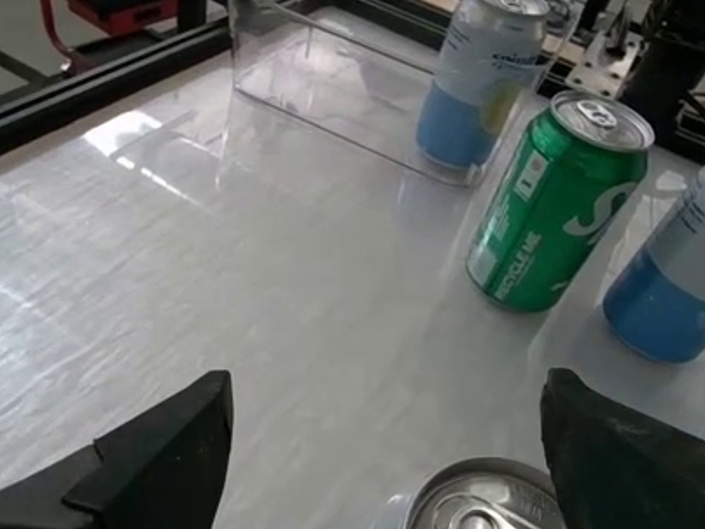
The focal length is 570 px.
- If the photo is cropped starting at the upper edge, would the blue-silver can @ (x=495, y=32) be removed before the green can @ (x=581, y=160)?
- Yes.
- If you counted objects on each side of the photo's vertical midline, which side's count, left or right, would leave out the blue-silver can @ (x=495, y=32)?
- Left.
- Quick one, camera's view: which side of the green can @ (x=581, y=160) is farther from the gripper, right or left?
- Right.
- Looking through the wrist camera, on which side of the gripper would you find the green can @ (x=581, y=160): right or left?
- Right.
